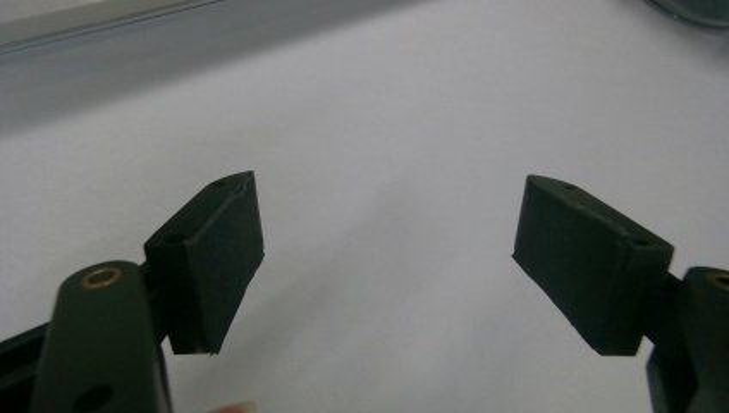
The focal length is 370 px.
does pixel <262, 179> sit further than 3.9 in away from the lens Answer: yes
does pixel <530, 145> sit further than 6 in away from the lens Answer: yes
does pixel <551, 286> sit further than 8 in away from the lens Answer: no
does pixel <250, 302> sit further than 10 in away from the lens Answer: no
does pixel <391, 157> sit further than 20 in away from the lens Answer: no
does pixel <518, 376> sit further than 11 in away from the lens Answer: no
